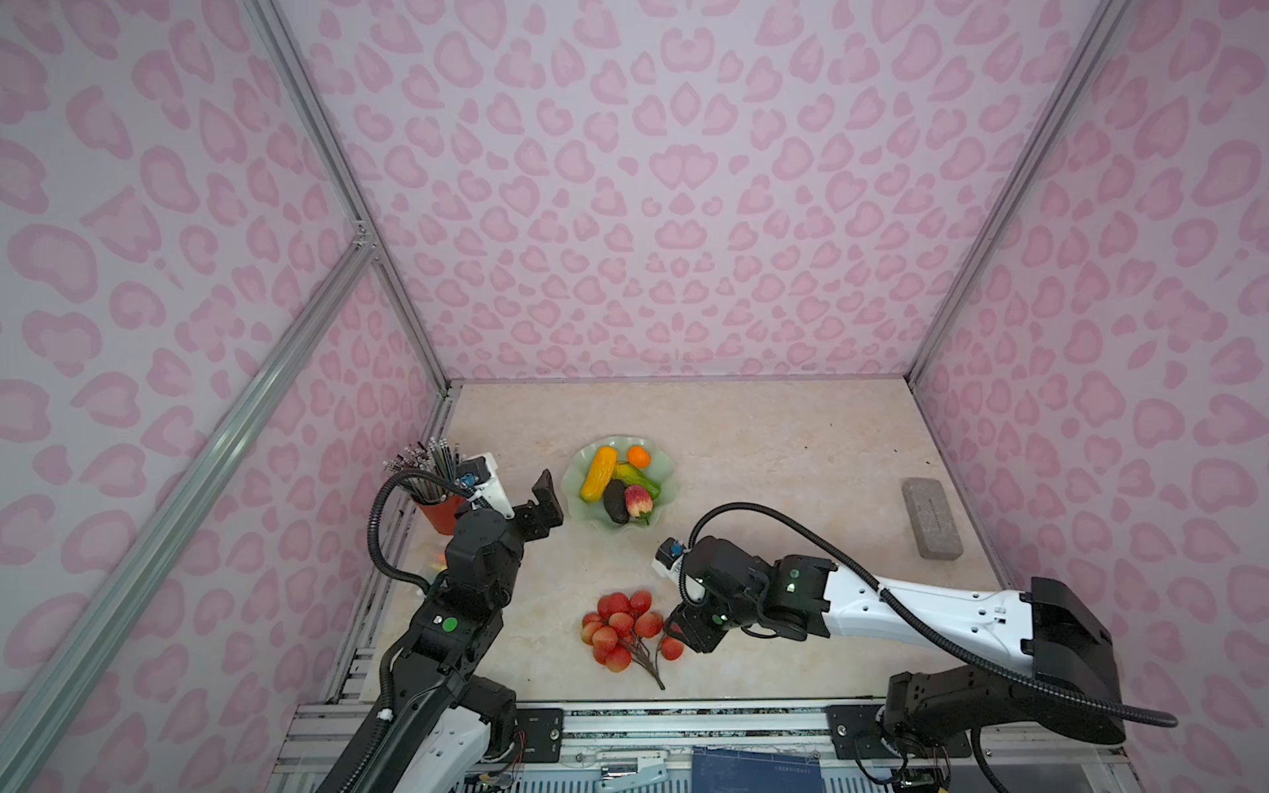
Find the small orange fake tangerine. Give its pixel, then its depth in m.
(638, 454), 1.014 m
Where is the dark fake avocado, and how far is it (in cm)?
(615, 491), 98.5 cm
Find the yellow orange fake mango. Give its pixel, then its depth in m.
(604, 466), 0.997 m
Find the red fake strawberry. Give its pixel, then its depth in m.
(638, 500), 0.937 m
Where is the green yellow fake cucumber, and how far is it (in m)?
(629, 476), 1.001 m
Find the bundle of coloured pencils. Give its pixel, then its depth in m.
(438, 455), 0.924 m
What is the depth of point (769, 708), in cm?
78.1
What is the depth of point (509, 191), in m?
0.916
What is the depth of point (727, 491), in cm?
103.6
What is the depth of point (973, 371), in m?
1.065
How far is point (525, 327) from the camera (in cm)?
114.5
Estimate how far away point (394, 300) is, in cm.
104.8
